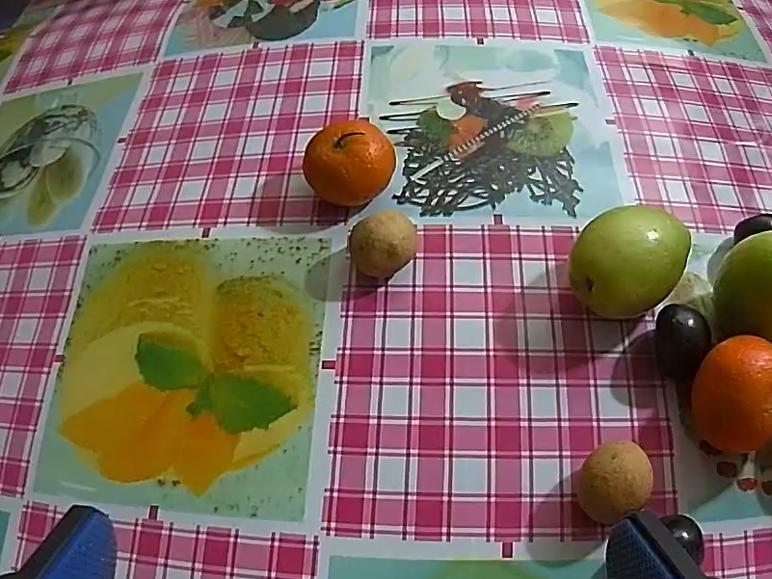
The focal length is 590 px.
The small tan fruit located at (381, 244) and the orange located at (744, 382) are 13 centimeters apart.
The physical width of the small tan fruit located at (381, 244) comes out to 3 centimeters.
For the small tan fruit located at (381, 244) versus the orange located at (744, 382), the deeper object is the small tan fruit.
